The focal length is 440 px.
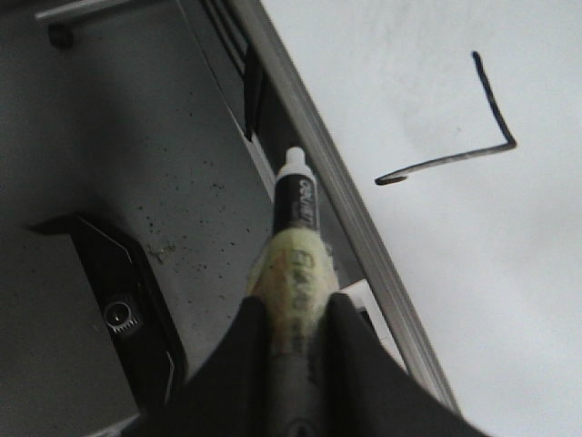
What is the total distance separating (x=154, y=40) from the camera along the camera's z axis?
1198mm

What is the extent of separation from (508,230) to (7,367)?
60.3cm

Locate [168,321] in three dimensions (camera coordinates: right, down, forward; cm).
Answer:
(-28.0, 25.0, 99.4)

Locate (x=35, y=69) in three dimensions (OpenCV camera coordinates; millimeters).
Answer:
(-665, -356, 1150)

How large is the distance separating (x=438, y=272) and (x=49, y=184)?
1068 millimetres

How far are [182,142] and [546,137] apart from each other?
1027mm

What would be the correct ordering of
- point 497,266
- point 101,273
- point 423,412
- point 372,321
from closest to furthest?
point 423,412 → point 497,266 → point 372,321 → point 101,273

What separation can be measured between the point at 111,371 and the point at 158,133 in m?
0.60

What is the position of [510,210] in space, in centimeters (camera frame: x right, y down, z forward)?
(10.5, 0.1, 21.8)

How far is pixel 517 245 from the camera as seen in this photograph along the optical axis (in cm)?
21.9

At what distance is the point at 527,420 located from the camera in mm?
228

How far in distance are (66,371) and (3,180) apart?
620 millimetres

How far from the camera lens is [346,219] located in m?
0.27

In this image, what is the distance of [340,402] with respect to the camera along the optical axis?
8.4cm

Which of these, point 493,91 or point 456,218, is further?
point 456,218

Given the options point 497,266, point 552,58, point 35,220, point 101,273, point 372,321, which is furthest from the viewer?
point 35,220

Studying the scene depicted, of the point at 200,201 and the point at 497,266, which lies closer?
the point at 497,266

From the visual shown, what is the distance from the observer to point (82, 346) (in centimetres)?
71.5

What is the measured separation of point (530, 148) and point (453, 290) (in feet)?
0.27

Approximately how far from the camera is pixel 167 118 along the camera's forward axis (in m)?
1.15

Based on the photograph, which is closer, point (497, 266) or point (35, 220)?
point (497, 266)

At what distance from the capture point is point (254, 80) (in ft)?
1.71

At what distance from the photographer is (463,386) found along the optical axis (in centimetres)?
24.7
